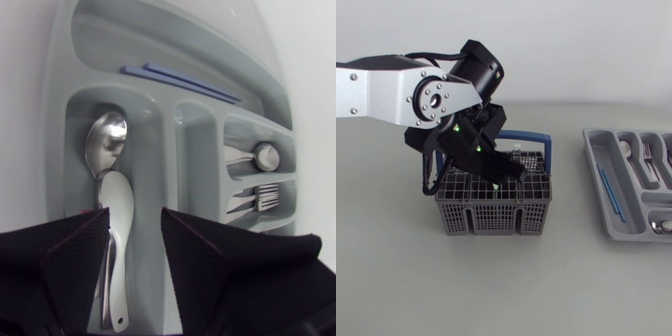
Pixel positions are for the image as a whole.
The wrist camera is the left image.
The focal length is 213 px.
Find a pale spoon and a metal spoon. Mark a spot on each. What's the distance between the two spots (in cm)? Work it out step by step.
Pale spoon: at (117, 200), depth ~ 13.3 cm
Metal spoon: at (106, 139), depth ~ 13.0 cm
Difference across the image ~ 3.9 cm
Depth difference = 13.3 - 13.0 = 0.3 cm
Distance = sqrt(difference across the image**2 + depth difference**2) = sqrt(3.9**2 + 0.3**2) = 3.9 cm
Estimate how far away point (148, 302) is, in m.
0.126
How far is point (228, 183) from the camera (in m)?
0.153
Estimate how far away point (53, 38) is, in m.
0.097
